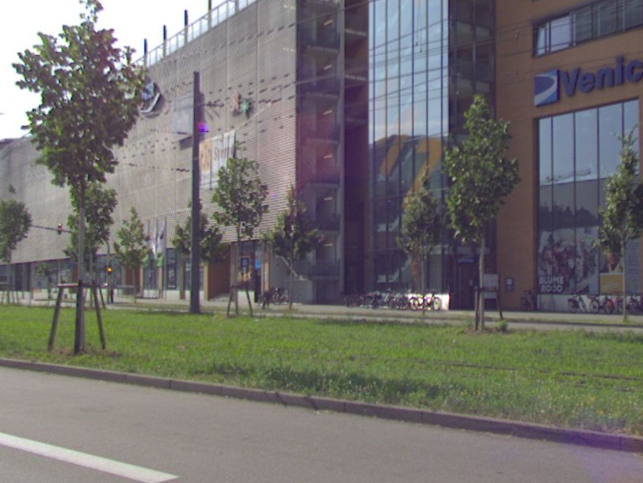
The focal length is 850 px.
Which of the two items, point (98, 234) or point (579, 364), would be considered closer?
point (579, 364)

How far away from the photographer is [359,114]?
61955mm

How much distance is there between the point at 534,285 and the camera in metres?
46.9

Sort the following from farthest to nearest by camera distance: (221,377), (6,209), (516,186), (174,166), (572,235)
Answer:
(174,166)
(6,209)
(572,235)
(516,186)
(221,377)

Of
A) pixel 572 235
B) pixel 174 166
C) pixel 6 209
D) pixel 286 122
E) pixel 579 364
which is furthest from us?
pixel 174 166

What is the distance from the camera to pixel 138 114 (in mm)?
15611

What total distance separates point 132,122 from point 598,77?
3323 cm

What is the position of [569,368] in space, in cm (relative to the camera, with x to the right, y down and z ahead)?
(435, 216, 1473)

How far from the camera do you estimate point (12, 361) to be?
1429 cm

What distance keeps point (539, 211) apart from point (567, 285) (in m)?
4.37

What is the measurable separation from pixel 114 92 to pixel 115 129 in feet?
1.98

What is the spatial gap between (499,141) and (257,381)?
1476 centimetres

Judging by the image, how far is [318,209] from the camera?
62137 mm

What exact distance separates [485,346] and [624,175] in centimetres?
1584

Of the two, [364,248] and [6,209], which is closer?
[6,209]

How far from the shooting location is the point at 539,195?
46.9 metres

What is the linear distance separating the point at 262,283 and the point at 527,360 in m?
47.5

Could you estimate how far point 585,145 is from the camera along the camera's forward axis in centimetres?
5035

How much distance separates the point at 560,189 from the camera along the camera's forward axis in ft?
150

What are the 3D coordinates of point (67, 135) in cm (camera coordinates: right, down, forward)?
(-435, -176, 1485)

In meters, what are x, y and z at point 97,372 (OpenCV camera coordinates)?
(-3.14, 1.79, 12.10)

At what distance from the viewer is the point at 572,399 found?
962 cm

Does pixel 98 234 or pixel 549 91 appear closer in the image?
pixel 98 234
